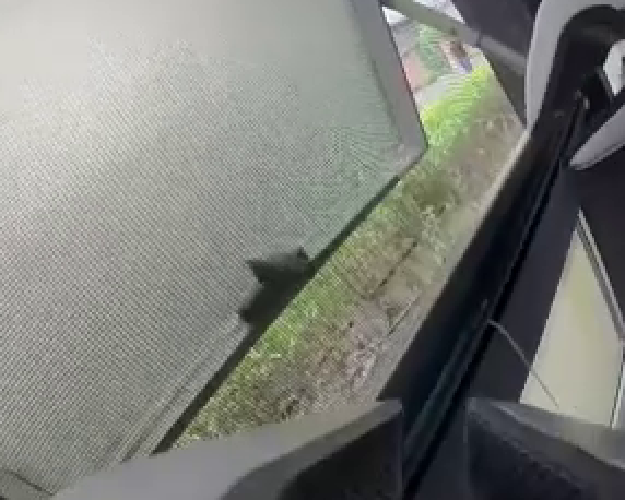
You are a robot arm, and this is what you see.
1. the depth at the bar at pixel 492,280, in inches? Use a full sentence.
In this image, the depth of the bar at pixel 492,280 is roughly 7.5 in.
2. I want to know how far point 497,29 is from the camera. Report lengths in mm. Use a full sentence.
Looking through the camera, point 497,29 is about 378 mm away.
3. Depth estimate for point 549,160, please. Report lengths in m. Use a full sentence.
Point 549,160 lies at roughly 0.262 m from the camera.
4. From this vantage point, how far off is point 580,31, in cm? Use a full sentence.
From where the picture was taken, point 580,31 is about 12.3 cm away.
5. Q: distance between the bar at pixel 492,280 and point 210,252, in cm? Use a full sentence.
The real-world distance between the bar at pixel 492,280 and point 210,252 is approximately 34.1 cm.
